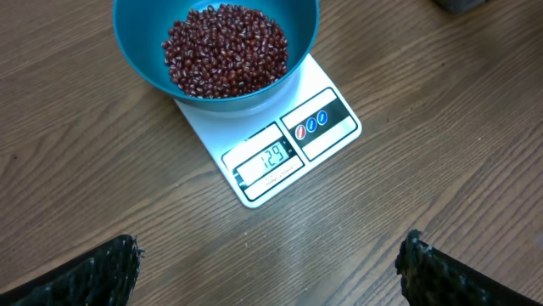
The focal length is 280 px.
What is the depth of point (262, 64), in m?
0.26
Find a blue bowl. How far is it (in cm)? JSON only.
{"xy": [144, 17], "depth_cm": 24.8}
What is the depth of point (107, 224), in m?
0.28
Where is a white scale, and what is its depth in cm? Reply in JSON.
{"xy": [268, 141], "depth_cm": 28.4}
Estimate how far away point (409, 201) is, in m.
0.29
